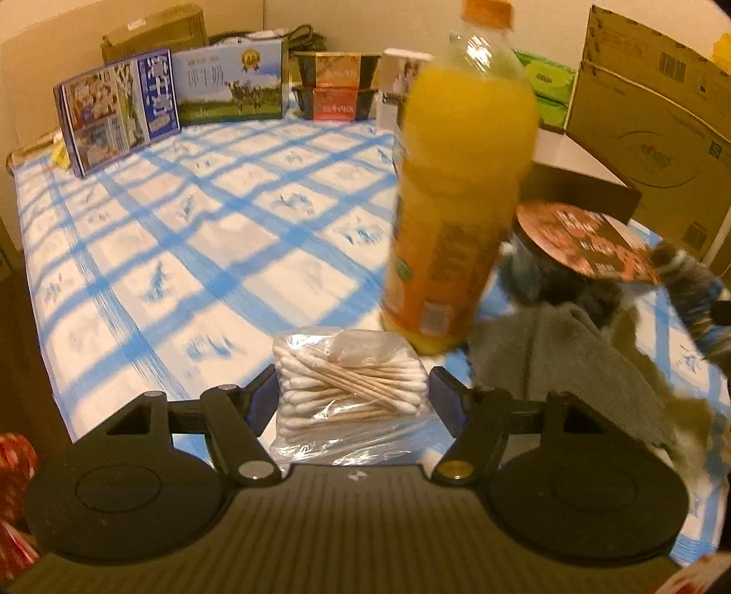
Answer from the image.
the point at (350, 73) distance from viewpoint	66.4 centimeters
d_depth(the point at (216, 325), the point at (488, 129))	12.4 centimeters
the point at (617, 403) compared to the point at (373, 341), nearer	the point at (373, 341)
